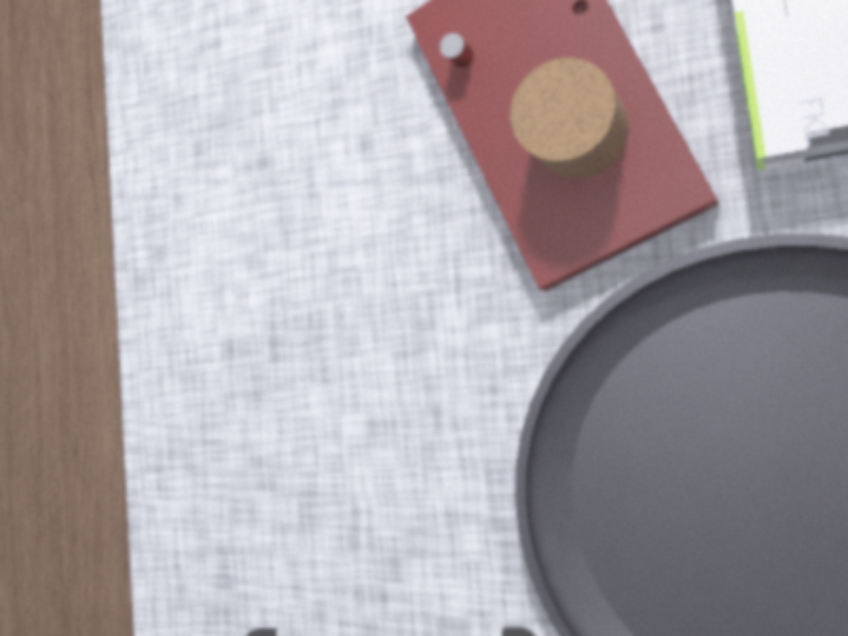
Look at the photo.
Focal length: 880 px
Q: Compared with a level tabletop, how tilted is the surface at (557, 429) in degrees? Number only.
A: 28
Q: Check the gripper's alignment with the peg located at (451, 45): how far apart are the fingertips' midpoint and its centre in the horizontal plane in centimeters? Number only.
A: 16.4
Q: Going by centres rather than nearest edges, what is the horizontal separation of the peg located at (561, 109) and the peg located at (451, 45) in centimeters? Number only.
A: 5.2
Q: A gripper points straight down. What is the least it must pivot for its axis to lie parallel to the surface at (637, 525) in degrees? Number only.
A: 90
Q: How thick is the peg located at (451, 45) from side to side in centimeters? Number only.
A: 0.8
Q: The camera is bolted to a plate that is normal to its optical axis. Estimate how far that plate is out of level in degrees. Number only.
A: 20
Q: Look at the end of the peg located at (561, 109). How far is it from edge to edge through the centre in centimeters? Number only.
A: 3.2
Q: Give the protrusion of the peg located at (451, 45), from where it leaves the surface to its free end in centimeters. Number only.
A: 1.3
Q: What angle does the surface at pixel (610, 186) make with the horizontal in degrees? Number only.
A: 0
